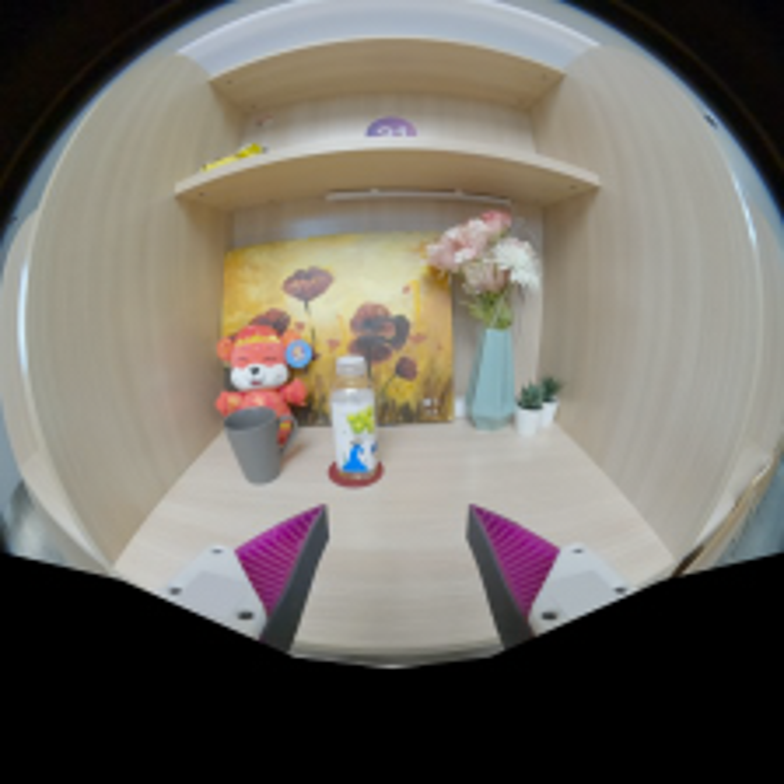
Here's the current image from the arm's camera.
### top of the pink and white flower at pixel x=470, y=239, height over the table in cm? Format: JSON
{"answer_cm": 38.9}

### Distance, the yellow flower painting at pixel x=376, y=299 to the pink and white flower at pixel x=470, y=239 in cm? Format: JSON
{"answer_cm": 22.9}

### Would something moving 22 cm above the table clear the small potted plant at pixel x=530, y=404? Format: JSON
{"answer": true}

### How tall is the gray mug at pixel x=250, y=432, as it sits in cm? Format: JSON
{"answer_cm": 10.5}

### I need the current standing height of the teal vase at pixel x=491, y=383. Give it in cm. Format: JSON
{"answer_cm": 19.5}

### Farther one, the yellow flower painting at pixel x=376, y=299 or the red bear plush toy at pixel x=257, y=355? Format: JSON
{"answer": "yellow flower painting"}

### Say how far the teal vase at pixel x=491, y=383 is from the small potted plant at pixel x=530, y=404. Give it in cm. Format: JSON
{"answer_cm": 9.7}

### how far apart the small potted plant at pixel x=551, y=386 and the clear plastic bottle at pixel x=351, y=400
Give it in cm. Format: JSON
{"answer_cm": 43.2}

